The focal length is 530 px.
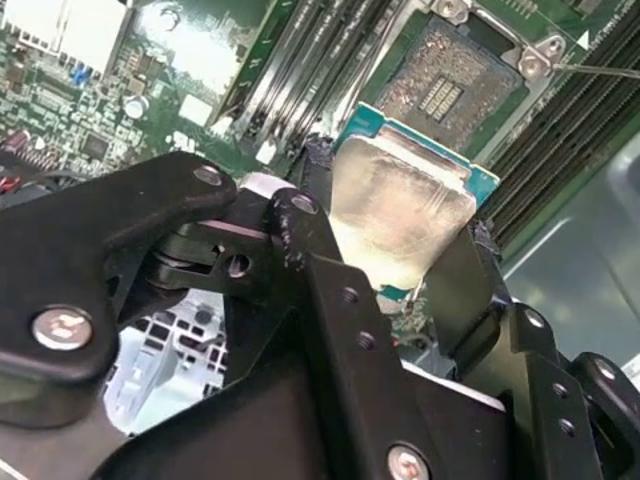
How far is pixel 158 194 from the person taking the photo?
9.4cm

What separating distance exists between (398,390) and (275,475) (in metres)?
0.02

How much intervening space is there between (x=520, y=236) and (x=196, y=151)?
17.7 cm

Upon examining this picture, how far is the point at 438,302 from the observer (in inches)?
5.68

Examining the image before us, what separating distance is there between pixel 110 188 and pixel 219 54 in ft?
0.56

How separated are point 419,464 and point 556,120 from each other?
0.736 feet

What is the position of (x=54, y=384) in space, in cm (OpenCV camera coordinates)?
(-2.9, 1.6, 5.8)

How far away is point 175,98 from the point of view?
0.840ft

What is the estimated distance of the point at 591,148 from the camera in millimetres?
249

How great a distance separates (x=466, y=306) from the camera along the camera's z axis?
0.13 metres

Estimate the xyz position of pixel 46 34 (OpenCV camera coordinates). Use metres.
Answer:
(-0.118, -0.089, 0.236)

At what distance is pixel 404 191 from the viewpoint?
0.14 m

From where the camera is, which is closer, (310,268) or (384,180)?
(310,268)

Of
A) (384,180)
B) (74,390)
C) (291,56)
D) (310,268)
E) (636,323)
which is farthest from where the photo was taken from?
(291,56)

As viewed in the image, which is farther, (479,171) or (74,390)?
(479,171)

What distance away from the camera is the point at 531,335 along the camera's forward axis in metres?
0.11

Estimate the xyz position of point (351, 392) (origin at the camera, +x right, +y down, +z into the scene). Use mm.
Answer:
(4, 20, 68)

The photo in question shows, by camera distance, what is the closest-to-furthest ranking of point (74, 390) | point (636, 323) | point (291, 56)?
point (74, 390), point (636, 323), point (291, 56)

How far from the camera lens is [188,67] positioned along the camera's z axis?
0.25m

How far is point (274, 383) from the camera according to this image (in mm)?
73

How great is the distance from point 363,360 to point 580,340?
0.18m

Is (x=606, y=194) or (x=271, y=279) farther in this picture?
(x=606, y=194)
